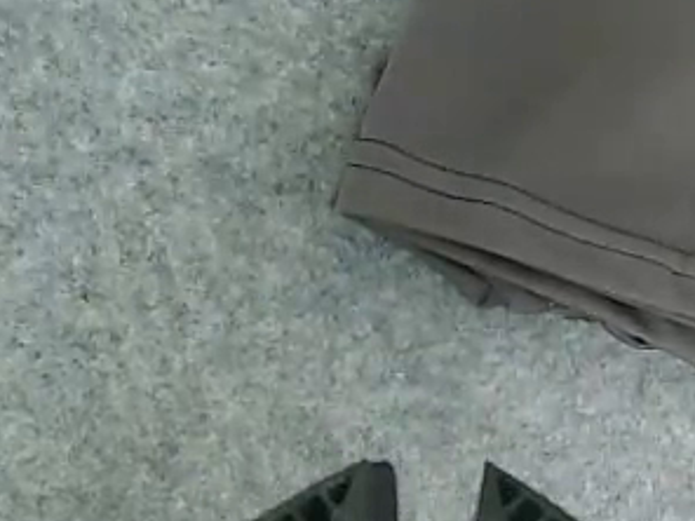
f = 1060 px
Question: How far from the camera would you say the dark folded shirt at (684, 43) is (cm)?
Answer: It's roughly 28.2 centimeters from the lens.

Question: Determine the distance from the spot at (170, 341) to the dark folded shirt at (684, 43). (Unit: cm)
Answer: My estimate is 15.7 centimeters.

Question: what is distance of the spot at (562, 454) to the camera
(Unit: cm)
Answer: I'd say 28.8 centimeters.

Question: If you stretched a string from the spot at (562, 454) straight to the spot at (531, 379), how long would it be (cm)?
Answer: Approximately 2.3 centimeters.

